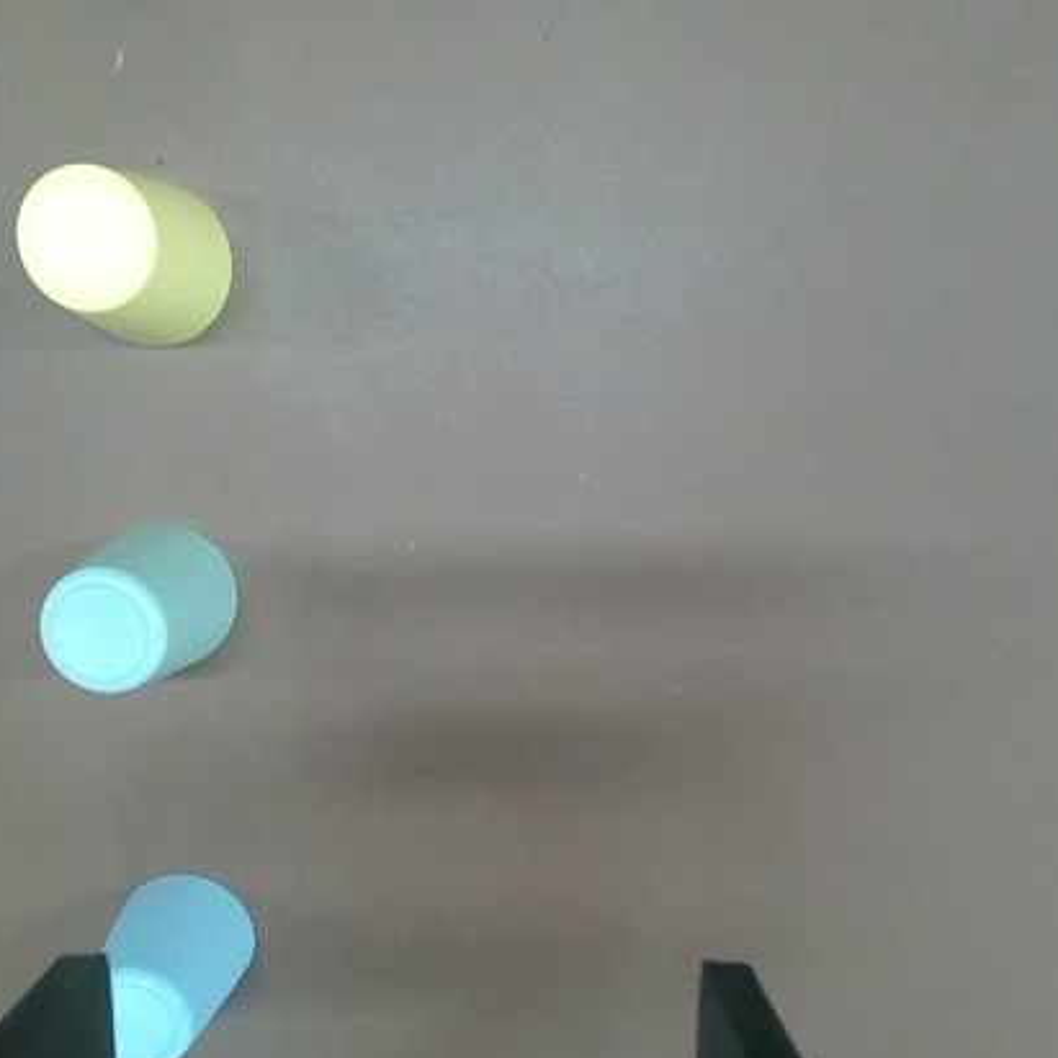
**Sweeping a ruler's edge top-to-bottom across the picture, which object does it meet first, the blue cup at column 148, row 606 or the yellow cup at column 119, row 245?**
the yellow cup

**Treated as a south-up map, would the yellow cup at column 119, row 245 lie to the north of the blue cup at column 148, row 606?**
no

